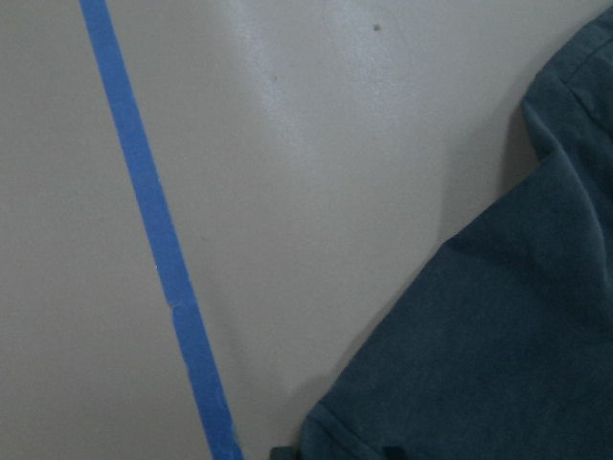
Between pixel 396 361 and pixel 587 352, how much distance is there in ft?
0.282

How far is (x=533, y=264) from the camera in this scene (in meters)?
0.190

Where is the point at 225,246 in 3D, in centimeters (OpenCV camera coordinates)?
(-3.1, 0.5, 17.2)

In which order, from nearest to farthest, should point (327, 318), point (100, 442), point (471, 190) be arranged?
point (100, 442) < point (327, 318) < point (471, 190)

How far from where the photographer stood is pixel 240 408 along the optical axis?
0.159 metres

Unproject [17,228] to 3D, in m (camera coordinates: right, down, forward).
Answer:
(-0.102, -0.001, 0.157)

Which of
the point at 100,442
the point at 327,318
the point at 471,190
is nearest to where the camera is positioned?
the point at 100,442

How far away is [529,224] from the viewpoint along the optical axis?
188 millimetres

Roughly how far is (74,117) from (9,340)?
84mm

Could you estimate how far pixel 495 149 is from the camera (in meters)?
0.211

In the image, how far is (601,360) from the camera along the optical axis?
0.187m

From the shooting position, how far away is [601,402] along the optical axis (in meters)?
0.183

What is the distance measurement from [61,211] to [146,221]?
30mm

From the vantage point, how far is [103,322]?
156 mm

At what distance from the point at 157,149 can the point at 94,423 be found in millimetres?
100

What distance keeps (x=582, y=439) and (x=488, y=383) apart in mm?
46

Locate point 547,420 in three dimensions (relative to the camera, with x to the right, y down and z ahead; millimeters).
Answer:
(97, 76, 179)

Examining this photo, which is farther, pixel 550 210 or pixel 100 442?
pixel 550 210

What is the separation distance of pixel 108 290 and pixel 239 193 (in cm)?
6.0

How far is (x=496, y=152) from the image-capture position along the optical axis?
0.692 feet

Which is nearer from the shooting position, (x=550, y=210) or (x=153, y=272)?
(x=153, y=272)

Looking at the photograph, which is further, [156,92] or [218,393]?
[156,92]

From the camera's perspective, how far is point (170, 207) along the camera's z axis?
0.560ft
